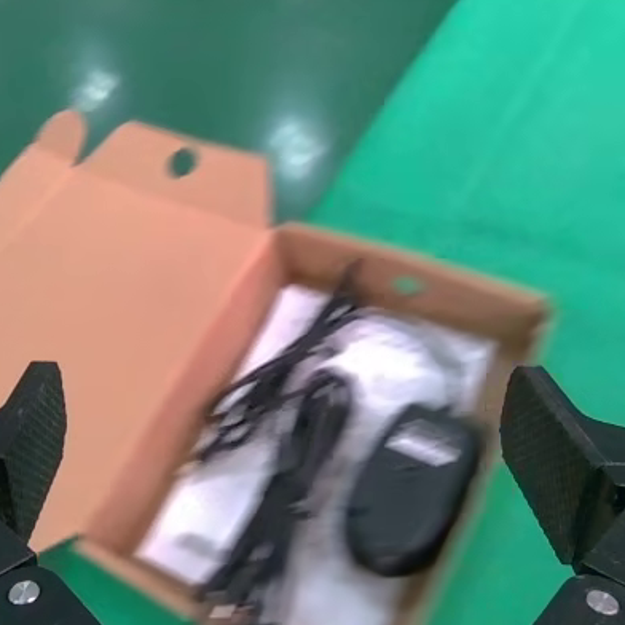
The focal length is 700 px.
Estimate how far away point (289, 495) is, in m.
0.381
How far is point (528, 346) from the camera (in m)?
0.373
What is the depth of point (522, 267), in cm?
42.9
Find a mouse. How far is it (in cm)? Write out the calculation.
Position in the image: (413, 487)
Edge pixels: (362, 469), (456, 513)
Apparent span = sqrt((456 - 362)^2 + (513 - 469)^2) = 104 px
Real span: about 5.0 cm
Distance from the camera = focal length * real span / apparent span = 700 * 5.0 / 104 = 33.7 cm
